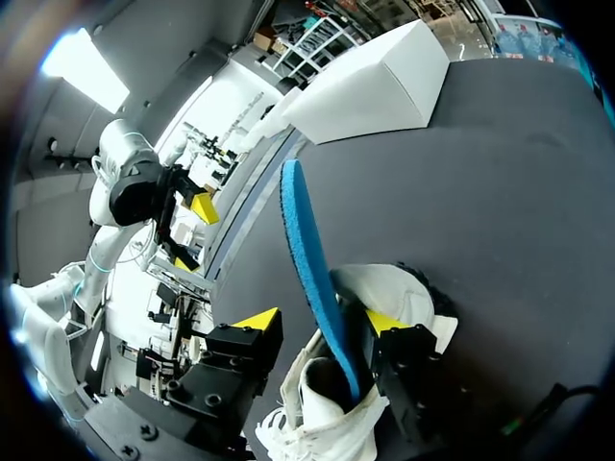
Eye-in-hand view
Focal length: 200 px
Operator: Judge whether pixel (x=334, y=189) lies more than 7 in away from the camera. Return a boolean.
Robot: True
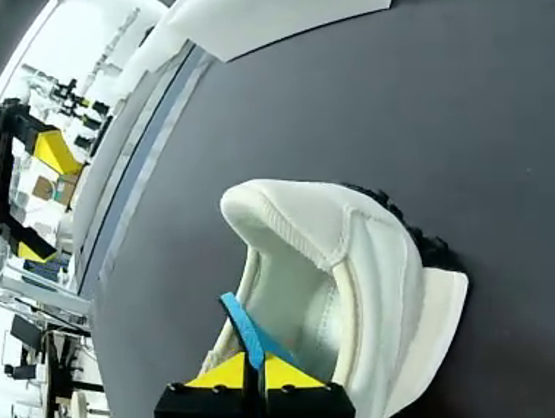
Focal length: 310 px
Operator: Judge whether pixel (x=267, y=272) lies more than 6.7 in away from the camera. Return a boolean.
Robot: False
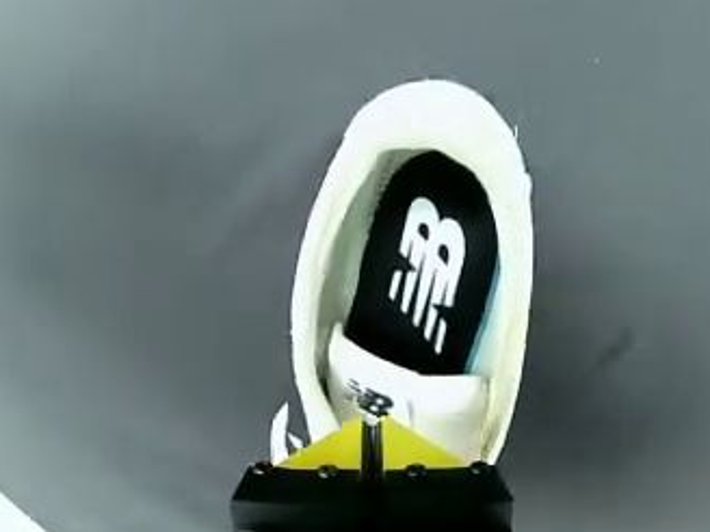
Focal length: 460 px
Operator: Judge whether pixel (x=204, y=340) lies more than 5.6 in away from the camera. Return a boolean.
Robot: True
